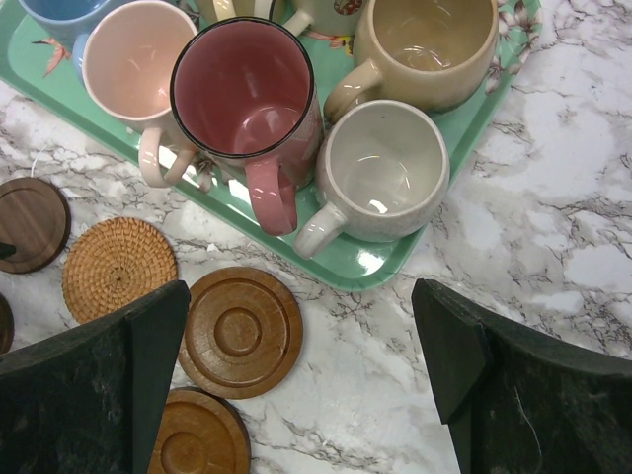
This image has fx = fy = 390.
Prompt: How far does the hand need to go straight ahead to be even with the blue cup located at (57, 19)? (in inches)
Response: 10 in more.

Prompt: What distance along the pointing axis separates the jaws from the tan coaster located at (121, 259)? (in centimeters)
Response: Close to 13 cm.

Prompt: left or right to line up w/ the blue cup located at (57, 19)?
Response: Easy: left.

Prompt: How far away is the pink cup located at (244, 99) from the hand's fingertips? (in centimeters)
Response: It's 20 cm.

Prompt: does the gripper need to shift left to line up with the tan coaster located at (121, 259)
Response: Yes.

